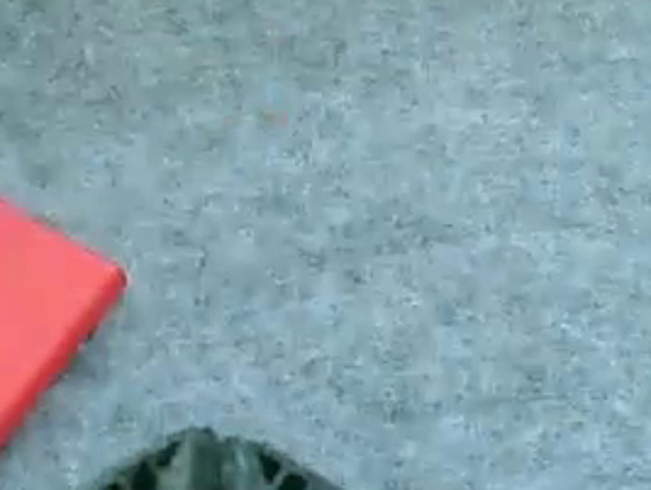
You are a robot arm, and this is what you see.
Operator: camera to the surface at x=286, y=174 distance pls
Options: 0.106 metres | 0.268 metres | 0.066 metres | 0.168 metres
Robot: 0.268 metres
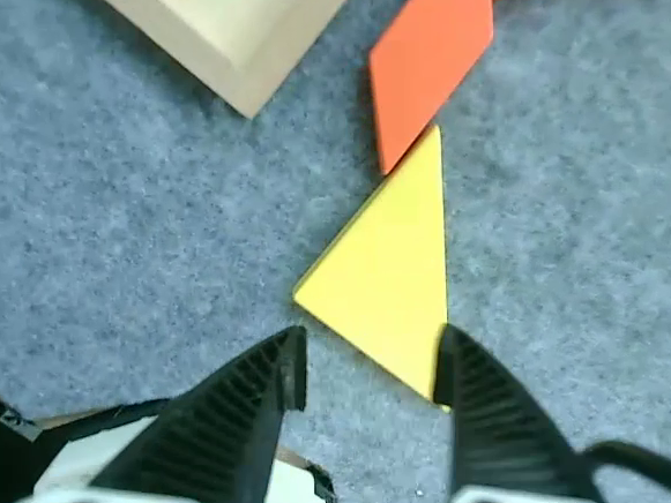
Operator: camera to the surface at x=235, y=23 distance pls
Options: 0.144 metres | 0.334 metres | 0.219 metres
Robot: 0.144 metres
